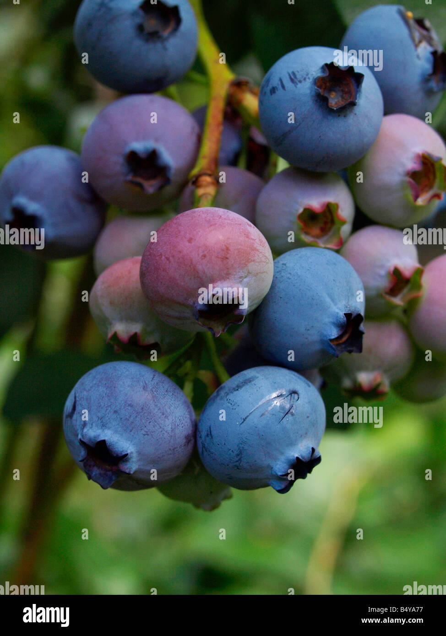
Question: gripper aperture needed for the pink unripe blueberry seen at (207,270)?
Answer: around 15 mm

Question: From this photo, how wide is the blue blueberry seen at (128,427)?
Answer: around 16 mm

Question: If you measured straight from the pink unripe blueberry seen at (207,270) to the blue blueberry seen at (128,427) with a ruler, what would you get?
Answer: around 21 mm

Question: What's the depth of the pink unripe blueberry seen at (207,270) in this frame?
Answer: around 104 mm

